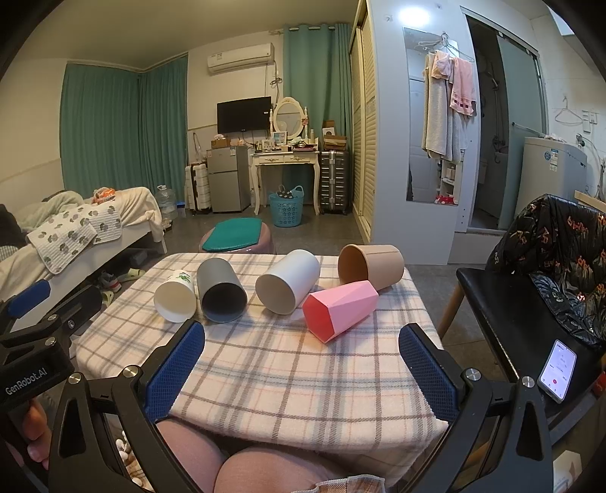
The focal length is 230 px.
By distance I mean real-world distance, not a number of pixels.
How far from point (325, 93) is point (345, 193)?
1.28m

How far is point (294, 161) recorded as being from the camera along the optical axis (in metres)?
2.33

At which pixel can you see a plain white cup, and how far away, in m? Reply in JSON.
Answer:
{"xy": [288, 281], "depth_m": 0.322}

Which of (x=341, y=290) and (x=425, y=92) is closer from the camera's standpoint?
(x=341, y=290)

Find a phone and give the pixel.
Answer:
(558, 370)

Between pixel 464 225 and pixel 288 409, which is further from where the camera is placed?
pixel 464 225

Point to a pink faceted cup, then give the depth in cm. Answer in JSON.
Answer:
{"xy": [341, 307], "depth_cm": 27.8}

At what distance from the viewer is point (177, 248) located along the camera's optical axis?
182.7cm

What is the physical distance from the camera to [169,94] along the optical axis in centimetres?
243.8

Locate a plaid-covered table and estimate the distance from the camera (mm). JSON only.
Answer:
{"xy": [284, 379], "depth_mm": 241}

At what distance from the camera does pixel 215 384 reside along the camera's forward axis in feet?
0.76

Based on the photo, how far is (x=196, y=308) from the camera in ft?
1.08

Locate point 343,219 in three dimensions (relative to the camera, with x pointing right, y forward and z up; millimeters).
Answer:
(418, 2393, 366)

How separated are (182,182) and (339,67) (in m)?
2.69

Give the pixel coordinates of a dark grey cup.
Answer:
(222, 290)

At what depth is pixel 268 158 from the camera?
2366mm

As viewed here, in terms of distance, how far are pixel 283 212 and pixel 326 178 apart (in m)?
0.66

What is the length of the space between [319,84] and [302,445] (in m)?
3.05

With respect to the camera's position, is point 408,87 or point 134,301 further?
point 408,87

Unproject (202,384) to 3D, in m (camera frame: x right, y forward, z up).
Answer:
(-0.120, 0.227, -0.153)

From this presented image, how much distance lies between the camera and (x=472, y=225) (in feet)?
4.54

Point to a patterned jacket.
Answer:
(549, 266)

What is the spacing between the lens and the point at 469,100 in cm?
89.3
